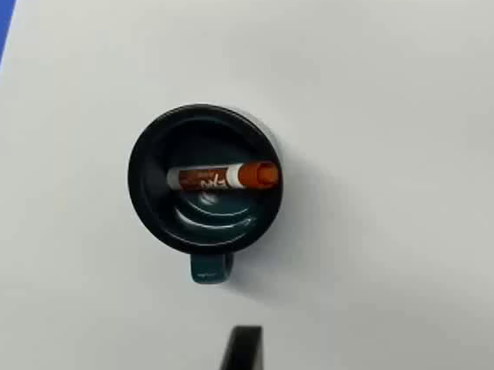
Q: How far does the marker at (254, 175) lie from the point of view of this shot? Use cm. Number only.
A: 41.6
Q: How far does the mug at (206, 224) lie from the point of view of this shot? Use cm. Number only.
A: 49.7
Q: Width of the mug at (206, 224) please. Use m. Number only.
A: 0.104
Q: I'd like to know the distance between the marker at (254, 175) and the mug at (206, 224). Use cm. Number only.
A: 9.5
